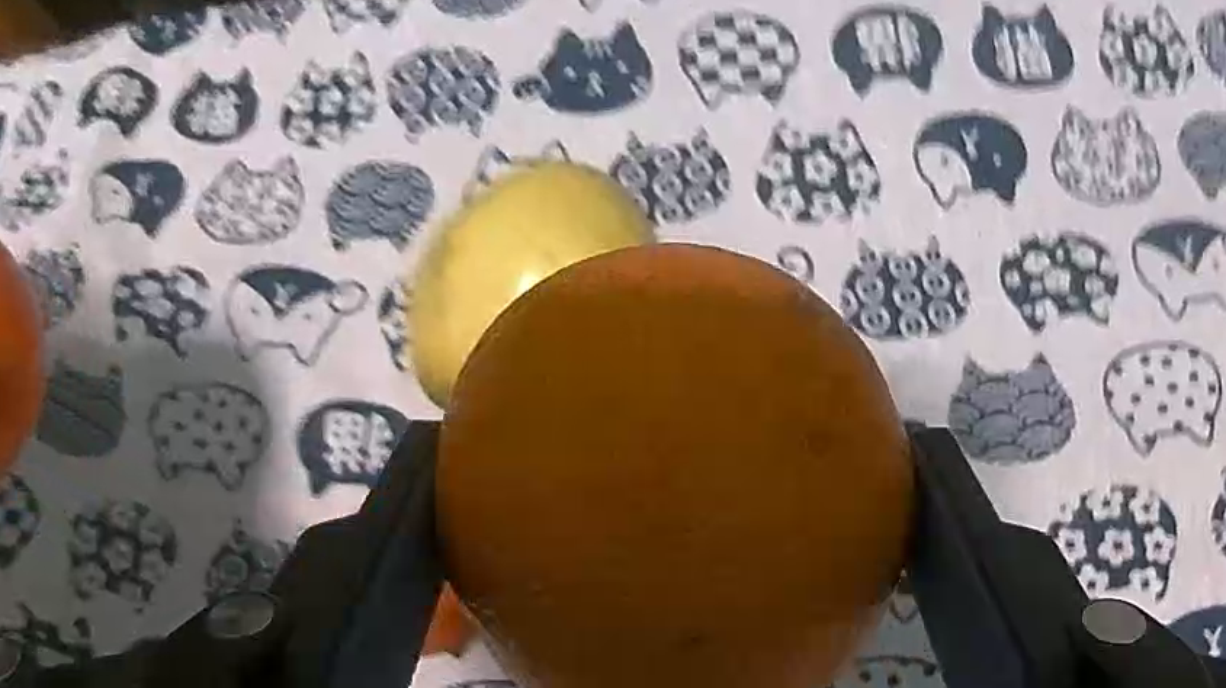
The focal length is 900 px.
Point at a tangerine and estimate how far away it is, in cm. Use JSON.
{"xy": [670, 476], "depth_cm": 8.8}
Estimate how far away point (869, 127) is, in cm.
29.8
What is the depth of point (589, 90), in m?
0.311
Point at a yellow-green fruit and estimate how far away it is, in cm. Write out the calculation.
Pixel: (549, 215)
Opposite edges: (410, 340), (611, 178)
Size in the image = √((611 − 410)² + (340 − 178)²) = 258 px
Physical size ≈ 6.9 cm
Distance = focal length × physical size ÷ size in the image = 900 × 6.9 ÷ 258 = 24.1 cm
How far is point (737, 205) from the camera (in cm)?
29.2
